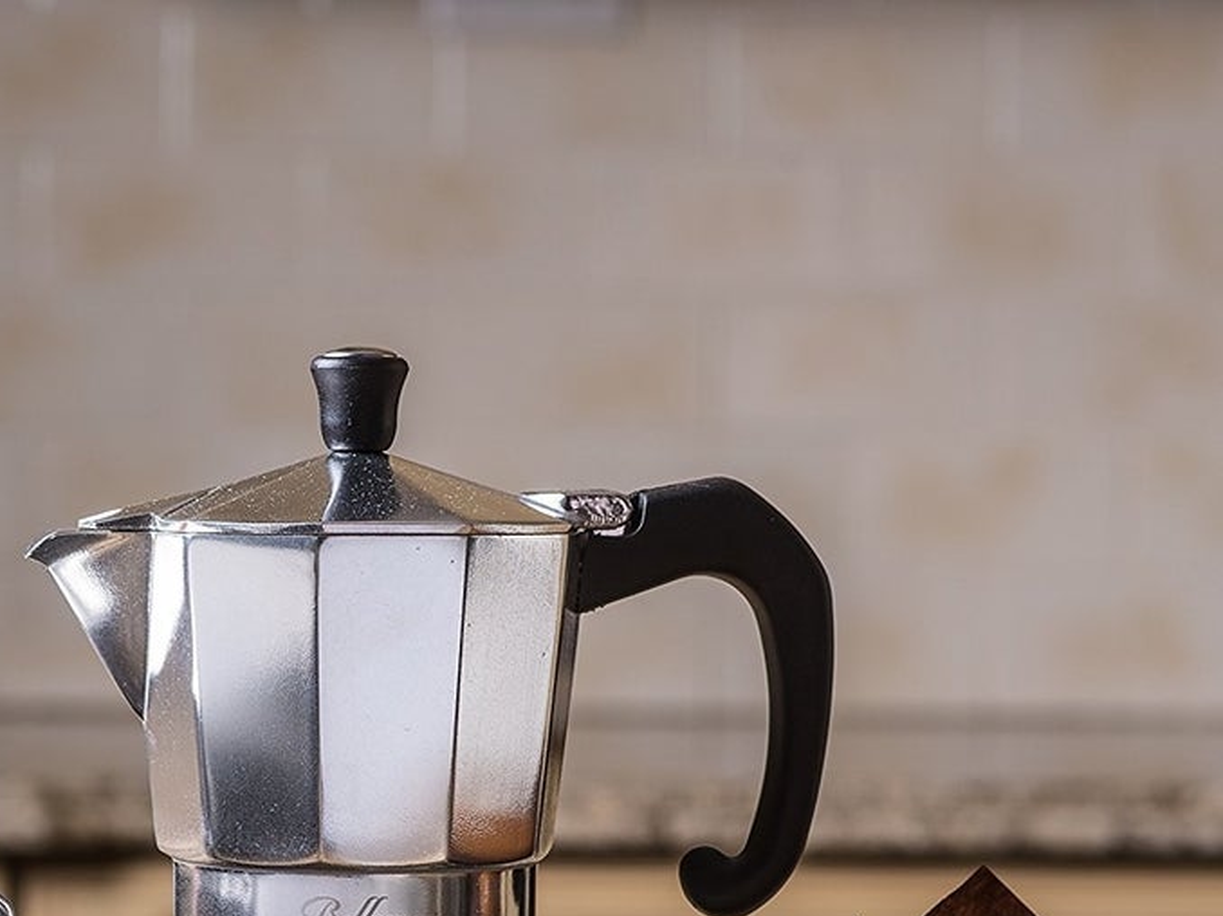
Taking depth into account, the stovetop moka pot seen at (383,817) and the black plastic handle seen at (789,657) are 3.9 inches apart.
The Euclidean distance from the octagonal aluminum body seen at (340,684) to point (462,651) measures 1.0 inches.
Looking through the camera, the stovetop moka pot seen at (383,817) is about 33.7 inches away.
Seen from the camera, the octagonal aluminum body seen at (340,684) lies at a depth of 34.0 inches.
Measured from the camera, the black plastic handle seen at (789,657) is 34.9 inches away.
The z-distance from the camera to point (462,651) is 34.1 inches.
